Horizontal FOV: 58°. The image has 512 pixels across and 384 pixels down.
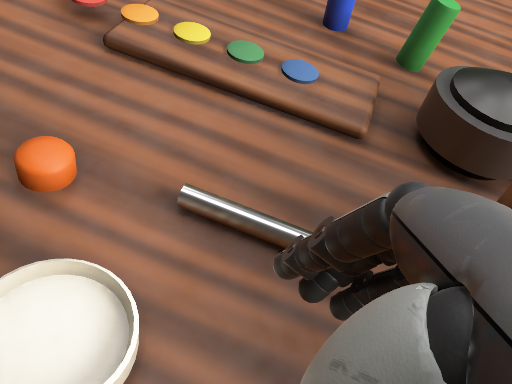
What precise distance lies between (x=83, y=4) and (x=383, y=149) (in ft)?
1.209

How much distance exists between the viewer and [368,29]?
66.6 cm

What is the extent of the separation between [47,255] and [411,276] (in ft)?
0.966

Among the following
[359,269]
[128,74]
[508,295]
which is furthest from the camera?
[128,74]

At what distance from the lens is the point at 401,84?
0.580 metres

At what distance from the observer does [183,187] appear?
0.367 metres

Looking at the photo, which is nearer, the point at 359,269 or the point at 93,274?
the point at 359,269

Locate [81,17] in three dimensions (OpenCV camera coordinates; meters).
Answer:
(-0.203, -0.203, 0.542)

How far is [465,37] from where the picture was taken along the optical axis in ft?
2.338

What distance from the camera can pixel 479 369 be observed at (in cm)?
6.3

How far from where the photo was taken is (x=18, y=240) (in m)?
0.330

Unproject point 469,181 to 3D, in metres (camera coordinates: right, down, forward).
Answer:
(0.217, -0.011, 0.474)

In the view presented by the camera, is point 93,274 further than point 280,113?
No

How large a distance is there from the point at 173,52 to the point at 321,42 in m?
0.215

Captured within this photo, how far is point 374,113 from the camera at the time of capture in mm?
525

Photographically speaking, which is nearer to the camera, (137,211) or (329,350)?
(329,350)

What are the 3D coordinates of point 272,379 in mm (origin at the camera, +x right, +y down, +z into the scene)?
(11, 120, 298)

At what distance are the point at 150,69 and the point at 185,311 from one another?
0.940 feet

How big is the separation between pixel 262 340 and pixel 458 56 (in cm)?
53.7

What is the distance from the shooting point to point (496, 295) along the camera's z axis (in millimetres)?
66

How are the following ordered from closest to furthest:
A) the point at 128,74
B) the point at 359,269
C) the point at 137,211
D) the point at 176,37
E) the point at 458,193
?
the point at 458,193 → the point at 359,269 → the point at 137,211 → the point at 128,74 → the point at 176,37

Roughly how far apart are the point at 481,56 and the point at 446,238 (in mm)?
694

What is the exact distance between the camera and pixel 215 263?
34.9 cm
